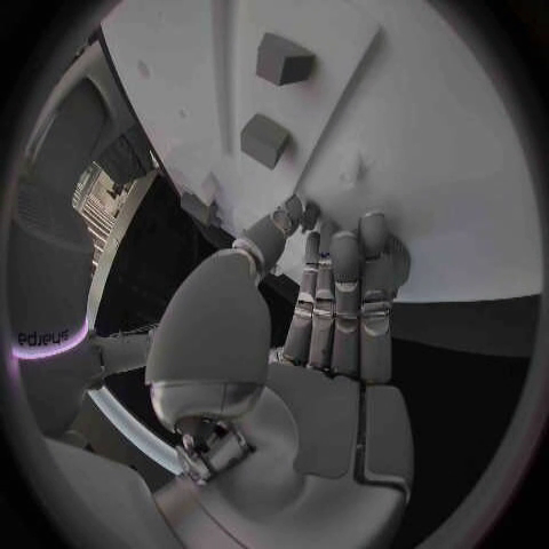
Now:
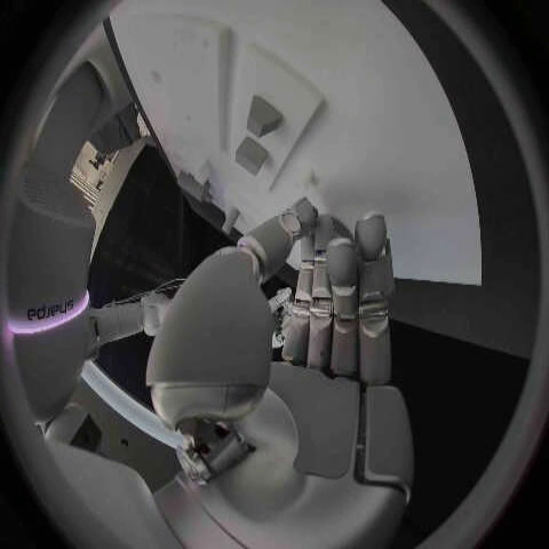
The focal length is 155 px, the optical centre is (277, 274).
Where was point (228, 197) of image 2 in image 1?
[238, 219]
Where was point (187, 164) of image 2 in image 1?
[189, 181]
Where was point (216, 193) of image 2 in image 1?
[225, 216]
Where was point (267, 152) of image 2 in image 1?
[288, 134]
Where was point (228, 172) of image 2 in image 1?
[235, 183]
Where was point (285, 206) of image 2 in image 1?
hidden
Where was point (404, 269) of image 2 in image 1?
[466, 289]
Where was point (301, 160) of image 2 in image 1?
[340, 142]
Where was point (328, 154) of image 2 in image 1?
[386, 125]
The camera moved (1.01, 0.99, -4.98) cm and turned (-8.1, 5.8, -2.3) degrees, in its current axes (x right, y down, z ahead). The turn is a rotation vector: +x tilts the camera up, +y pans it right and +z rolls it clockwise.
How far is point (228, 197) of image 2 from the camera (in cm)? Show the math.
In image 1: (238, 219)
Lens distortion: too large to triangulate
Estimated depth ≈ 22.4 cm
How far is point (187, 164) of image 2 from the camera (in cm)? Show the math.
In image 1: (189, 181)
Lens distortion: too large to triangulate
Estimated depth ≈ 20.3 cm
